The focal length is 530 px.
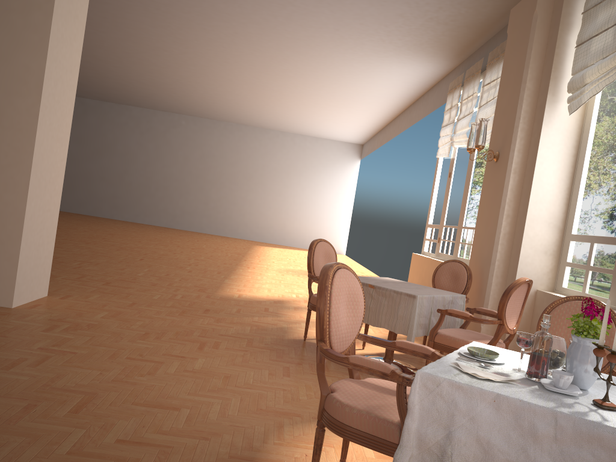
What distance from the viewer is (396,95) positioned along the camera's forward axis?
11489 millimetres

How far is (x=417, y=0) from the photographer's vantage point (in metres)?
6.68

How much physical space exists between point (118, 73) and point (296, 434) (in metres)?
13.0

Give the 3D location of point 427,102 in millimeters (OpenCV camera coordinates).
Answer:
(2371, -2679, 10592)

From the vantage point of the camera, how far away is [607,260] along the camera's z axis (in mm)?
3966

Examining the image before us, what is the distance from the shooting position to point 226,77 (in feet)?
40.3

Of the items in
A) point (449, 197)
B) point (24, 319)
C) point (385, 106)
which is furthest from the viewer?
point (385, 106)

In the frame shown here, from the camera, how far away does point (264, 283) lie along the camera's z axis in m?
8.29

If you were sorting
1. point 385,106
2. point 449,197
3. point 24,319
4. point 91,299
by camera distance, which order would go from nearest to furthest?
1. point 24,319
2. point 91,299
3. point 449,197
4. point 385,106

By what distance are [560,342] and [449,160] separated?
6.71 metres

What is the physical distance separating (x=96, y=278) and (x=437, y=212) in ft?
16.7

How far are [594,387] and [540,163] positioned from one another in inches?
123

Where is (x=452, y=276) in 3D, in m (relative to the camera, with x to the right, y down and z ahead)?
(1.36, 0.37, 5.01)

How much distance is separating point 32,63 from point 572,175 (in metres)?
4.57

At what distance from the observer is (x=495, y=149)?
5.12m

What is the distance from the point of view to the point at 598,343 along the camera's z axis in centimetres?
167

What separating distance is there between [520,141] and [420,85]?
607 cm

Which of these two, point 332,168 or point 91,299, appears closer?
point 91,299

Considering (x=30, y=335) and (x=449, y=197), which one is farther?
(x=449, y=197)

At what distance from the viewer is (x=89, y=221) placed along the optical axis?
1569 cm

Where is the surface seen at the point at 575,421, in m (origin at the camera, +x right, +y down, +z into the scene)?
(0.73, 0.51, 1.46)

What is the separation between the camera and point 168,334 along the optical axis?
169 inches

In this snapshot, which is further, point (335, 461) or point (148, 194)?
point (148, 194)
